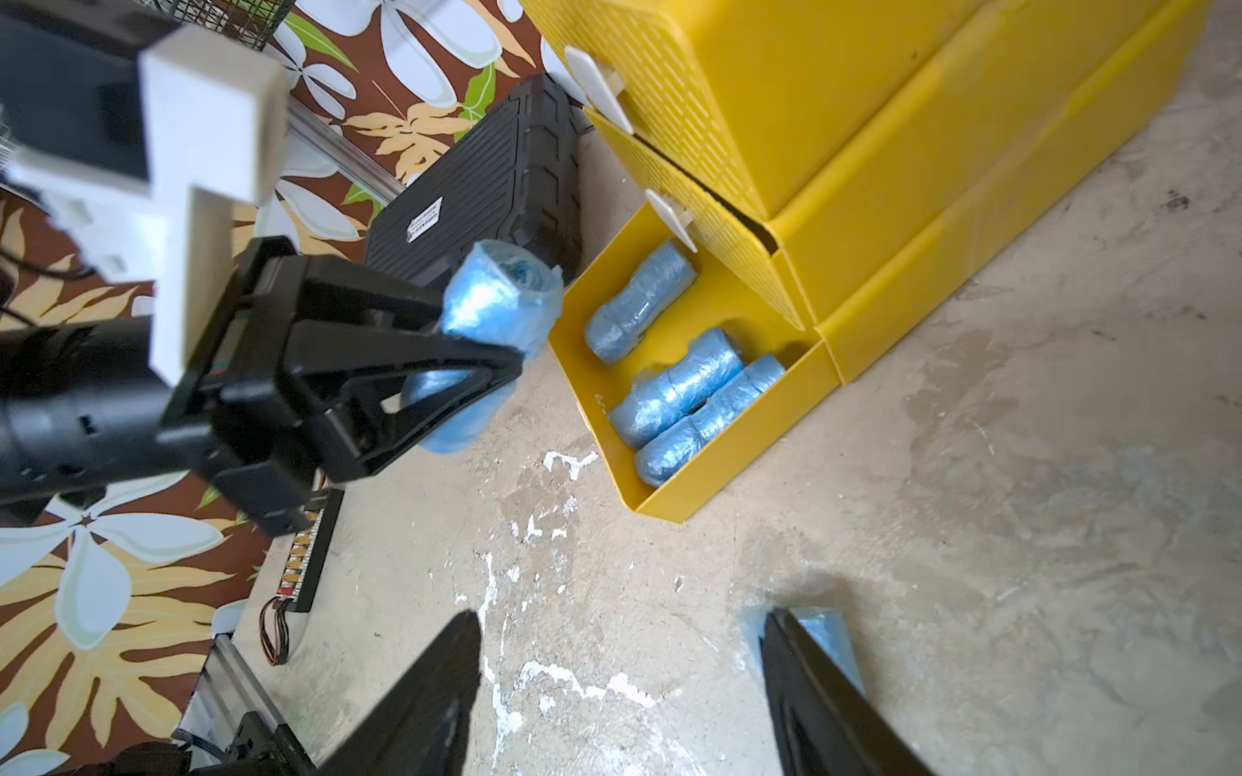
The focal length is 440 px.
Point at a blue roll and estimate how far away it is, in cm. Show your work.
Location: (618, 324)
Opposite edges: (593, 352), (683, 258)
Apparent span = sqrt((683 - 593)^2 + (352 - 258)^2) = 130 px
Physical span: about 9.8 cm
Depth = focal length * physical span / apparent span = 440 * 9.8 / 130 = 33.2 cm
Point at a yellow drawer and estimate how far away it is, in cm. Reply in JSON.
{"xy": [757, 85], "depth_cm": 11.4}
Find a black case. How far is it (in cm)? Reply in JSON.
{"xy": [502, 184], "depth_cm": 46.6}
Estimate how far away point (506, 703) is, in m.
0.327
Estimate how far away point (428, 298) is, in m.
0.186
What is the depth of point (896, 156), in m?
0.153
